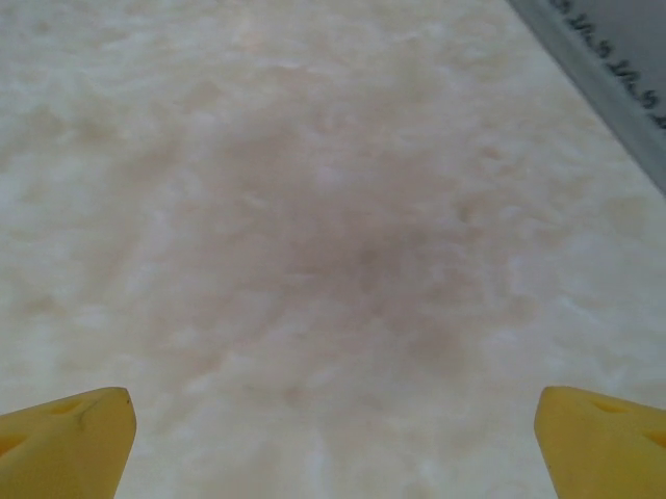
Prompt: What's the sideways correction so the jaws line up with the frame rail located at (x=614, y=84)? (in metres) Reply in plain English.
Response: 0.225 m to the right to line up with the frame rail located at (x=614, y=84).

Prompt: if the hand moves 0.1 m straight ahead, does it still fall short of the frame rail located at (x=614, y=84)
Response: yes

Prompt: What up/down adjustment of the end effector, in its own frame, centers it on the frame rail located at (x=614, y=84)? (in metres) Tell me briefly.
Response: 0.054 m up in the wrist view.

